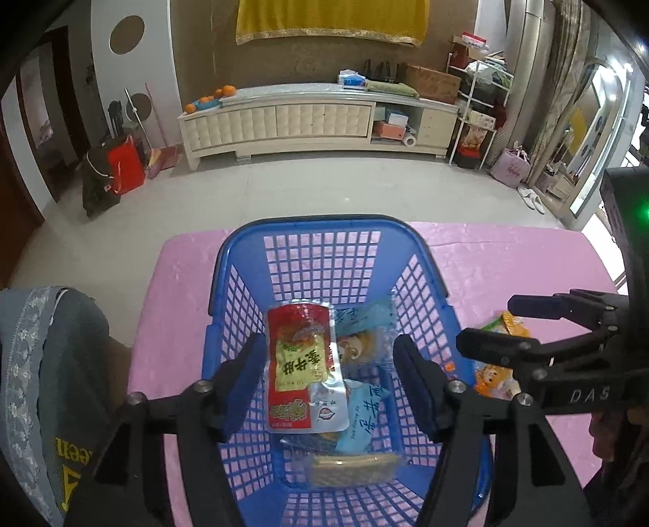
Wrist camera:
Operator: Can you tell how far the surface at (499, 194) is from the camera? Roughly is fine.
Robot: 129 centimeters
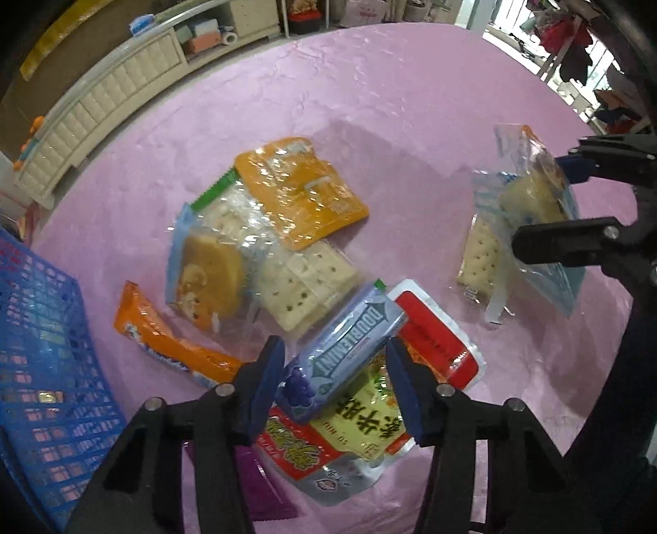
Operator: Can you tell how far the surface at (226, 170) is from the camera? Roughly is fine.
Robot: 17 centimeters
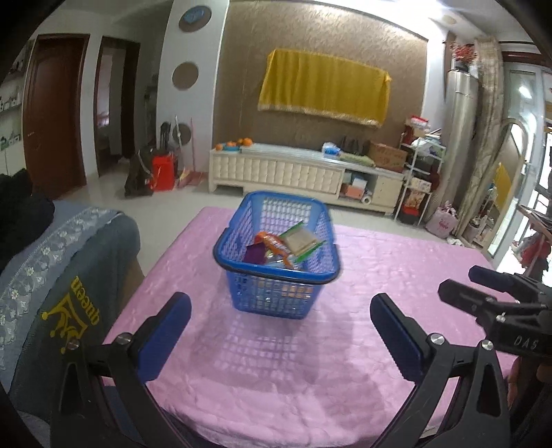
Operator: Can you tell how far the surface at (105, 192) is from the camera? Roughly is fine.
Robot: 163 centimeters
